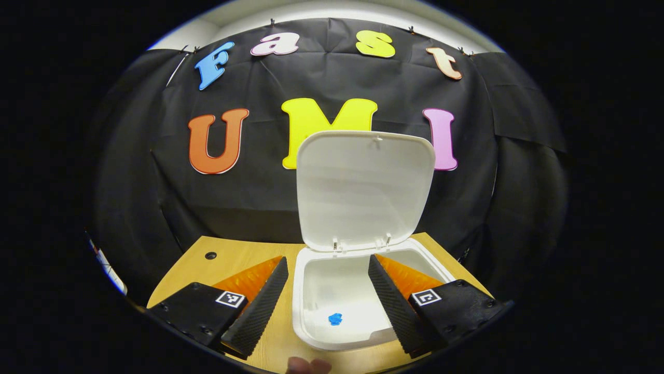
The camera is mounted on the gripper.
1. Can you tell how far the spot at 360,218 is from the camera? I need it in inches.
8.3 inches
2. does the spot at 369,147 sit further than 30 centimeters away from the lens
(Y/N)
N
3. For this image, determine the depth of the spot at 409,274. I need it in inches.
3.8 inches
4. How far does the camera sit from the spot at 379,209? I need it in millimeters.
208 millimeters
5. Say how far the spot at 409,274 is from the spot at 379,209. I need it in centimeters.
11.8 centimeters
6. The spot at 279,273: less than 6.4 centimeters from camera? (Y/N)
N
